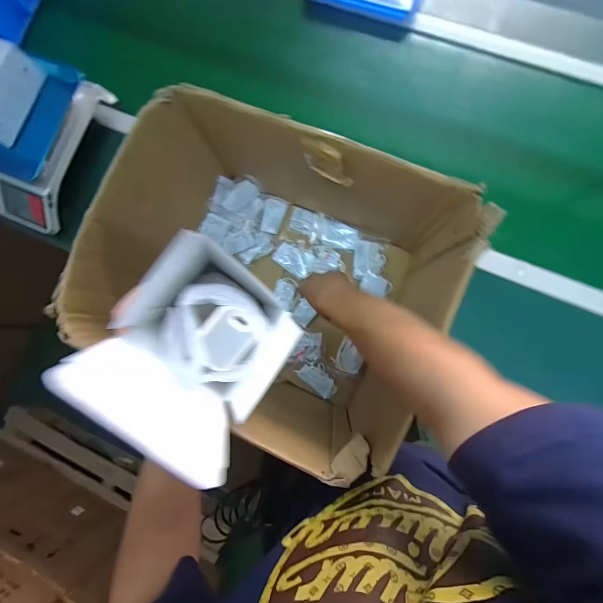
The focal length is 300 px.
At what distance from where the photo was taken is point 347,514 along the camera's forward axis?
12.41 inches

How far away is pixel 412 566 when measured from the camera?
24.6cm

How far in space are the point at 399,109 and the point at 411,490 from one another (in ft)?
2.755

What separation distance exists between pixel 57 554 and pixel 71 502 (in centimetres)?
22.3

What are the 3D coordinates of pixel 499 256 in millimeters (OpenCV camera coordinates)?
(395, -90, 603)

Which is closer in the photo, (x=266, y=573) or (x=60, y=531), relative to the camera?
(x=266, y=573)

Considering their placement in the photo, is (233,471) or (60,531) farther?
(60,531)

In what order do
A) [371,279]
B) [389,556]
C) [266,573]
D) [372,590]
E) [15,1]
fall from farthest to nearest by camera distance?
[15,1], [371,279], [266,573], [389,556], [372,590]

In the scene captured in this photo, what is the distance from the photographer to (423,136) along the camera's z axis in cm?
79.0

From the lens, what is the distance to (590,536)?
139mm

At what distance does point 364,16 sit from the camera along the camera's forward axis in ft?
2.301

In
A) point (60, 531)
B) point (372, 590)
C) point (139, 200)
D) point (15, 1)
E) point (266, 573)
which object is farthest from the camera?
point (60, 531)

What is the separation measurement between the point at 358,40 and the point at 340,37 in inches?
1.75

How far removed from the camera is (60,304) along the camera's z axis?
1.235ft

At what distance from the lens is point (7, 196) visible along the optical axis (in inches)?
26.54

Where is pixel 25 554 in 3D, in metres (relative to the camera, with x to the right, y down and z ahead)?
(-0.910, 0.834, 1.000)

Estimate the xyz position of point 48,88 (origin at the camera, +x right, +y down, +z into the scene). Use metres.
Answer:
(-0.532, -0.447, 0.637)

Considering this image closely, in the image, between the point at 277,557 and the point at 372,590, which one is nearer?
the point at 372,590

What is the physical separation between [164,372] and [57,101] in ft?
2.730

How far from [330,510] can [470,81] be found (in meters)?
0.843

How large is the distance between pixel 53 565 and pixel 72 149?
51.50 inches

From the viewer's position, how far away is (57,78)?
2.101 feet

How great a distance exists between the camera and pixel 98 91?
25.57 inches
